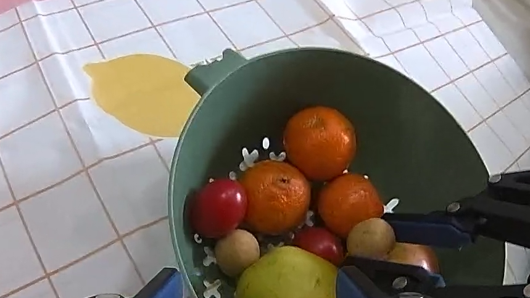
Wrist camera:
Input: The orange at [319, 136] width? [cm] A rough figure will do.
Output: About 5cm
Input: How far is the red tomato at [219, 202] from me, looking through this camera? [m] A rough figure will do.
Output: About 0.25m
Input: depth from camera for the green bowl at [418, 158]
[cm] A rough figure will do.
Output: About 30cm
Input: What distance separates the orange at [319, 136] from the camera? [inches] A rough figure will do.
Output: About 11in
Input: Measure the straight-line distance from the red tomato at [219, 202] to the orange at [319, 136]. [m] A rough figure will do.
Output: About 0.07m
